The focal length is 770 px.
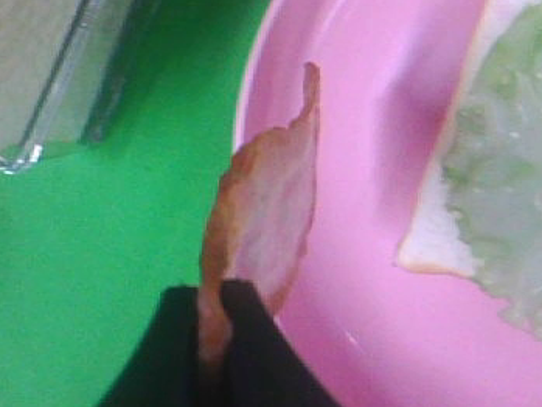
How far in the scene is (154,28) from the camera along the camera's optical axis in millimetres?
298

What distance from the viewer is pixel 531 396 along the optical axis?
24.7cm

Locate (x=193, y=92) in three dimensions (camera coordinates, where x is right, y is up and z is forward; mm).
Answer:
(-30, 43, 294)

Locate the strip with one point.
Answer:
(264,212)

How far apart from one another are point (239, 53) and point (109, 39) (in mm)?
49

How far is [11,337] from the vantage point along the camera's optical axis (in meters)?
0.33

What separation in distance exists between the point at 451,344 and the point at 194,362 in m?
0.17

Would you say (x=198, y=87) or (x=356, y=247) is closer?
(x=356, y=247)

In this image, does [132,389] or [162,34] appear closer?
[132,389]

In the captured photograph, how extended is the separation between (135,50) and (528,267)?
16.5cm

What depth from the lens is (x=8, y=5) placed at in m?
0.22

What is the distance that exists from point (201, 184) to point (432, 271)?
0.10 metres

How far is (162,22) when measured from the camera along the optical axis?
29.7 centimetres

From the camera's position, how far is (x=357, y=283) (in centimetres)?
26.1

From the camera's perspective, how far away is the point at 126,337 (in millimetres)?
312

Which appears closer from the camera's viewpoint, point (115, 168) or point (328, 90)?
point (328, 90)

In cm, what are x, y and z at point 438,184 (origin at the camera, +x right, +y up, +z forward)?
(4.9, 0.6, 23.6)

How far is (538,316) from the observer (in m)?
0.23
